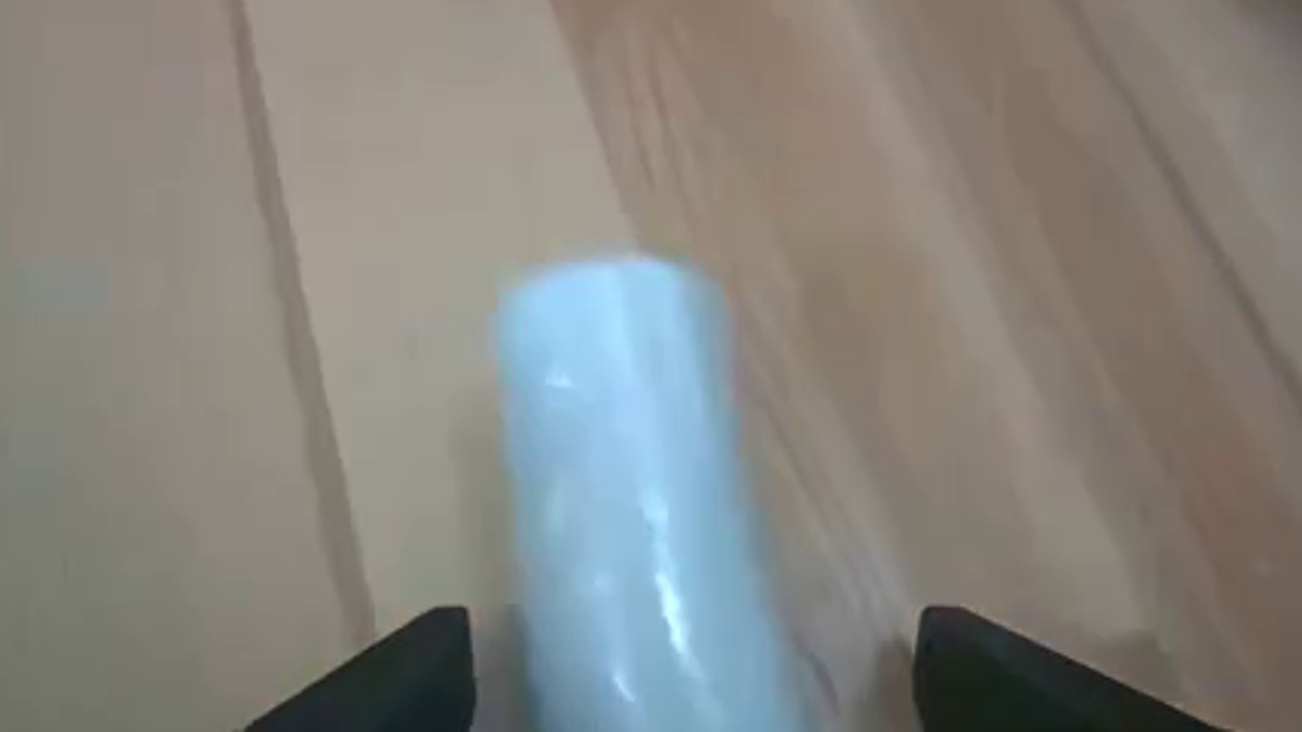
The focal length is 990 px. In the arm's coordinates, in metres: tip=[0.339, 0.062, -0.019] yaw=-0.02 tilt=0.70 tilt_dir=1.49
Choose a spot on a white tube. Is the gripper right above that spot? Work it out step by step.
White tube: at (641, 593)
Where the gripper would land: (692, 646)
Offset right in the picture: about -0.006 m
Offset up in the picture: about 0.003 m
Picture right, in the arm's axes = (cos(yaw), sin(yaw)) = (cos(-0.02), sin(-0.02)) = (1.000, -0.020)
Picture up, in the arm's axes = (-sin(yaw), cos(yaw)) = (0.020, 1.000)
Move = offset right * picture right + offset up * picture up = -0.006 * (1.000, -0.020) + 0.003 * (0.020, 1.000) = (-0.006, 0.003) m
Target = tip + move = (0.339, 0.062) + (-0.006, 0.003) = (0.333, 0.065) m
Distance to move = sqrt((-0.006)^2 + 0.003^2) = 0.007 m
Lined up (within 0.02 m)? 0.007 < 0.02, so yes
